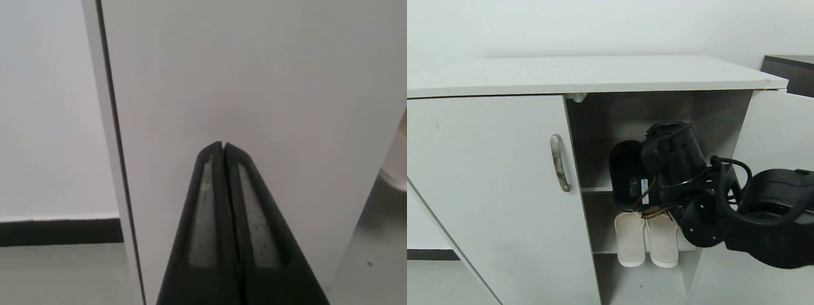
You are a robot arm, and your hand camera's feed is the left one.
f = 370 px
**Question:** Which one is closer up, the spot at pixel <300, 15> or the spot at pixel <44, 147>?
1. the spot at pixel <300, 15>
2. the spot at pixel <44, 147>
**Answer:** 1. the spot at pixel <300, 15>

**Question:** which of the spot at pixel <25, 81> and the spot at pixel <191, 59> does the camera see from farther away
1. the spot at pixel <191, 59>
2. the spot at pixel <25, 81>
**Answer:** 2. the spot at pixel <25, 81>

**Question:** In terms of distance from the camera, does the spot at pixel <127, 282> exceed the spot at pixel <253, 130>?
1. Yes
2. No
**Answer:** 1. Yes

**Question:** Give me the depth of the spot at pixel <78, 244>.
1. 2.145 m
2. 0.685 m
3. 1.212 m
4. 0.387 m
**Answer:** 2. 0.685 m

